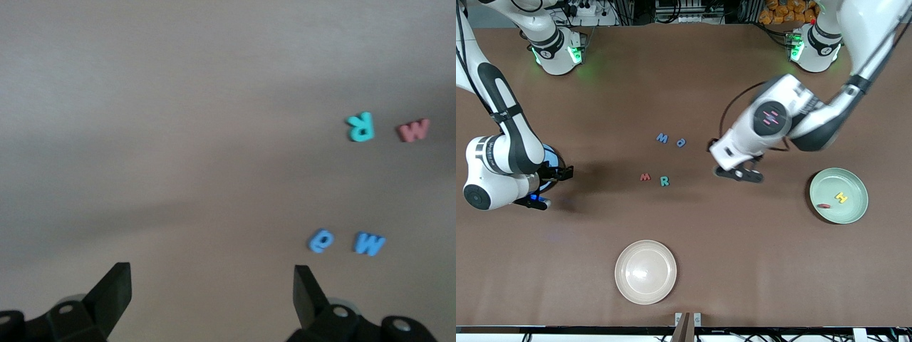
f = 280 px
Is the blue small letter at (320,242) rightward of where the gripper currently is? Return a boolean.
true
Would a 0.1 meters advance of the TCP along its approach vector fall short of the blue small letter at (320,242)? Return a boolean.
true
